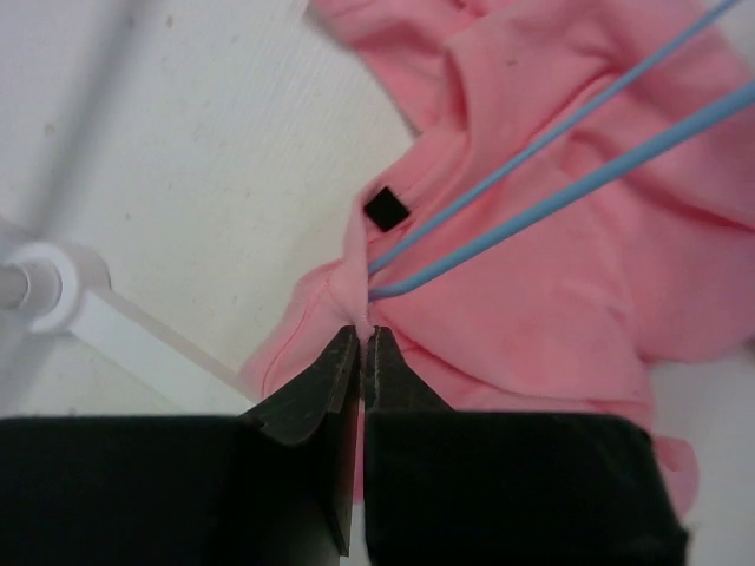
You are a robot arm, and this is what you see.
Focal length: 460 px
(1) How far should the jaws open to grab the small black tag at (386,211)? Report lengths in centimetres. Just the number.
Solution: 1.7
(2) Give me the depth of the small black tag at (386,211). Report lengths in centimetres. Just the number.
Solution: 21.5
